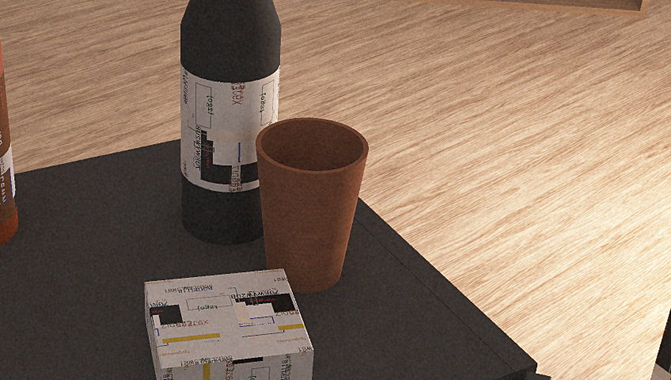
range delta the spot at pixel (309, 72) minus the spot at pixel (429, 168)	10.6 in
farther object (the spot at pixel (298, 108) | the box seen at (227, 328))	the spot at pixel (298, 108)
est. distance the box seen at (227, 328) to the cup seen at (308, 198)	3.4 in
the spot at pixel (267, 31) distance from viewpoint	25.5 in
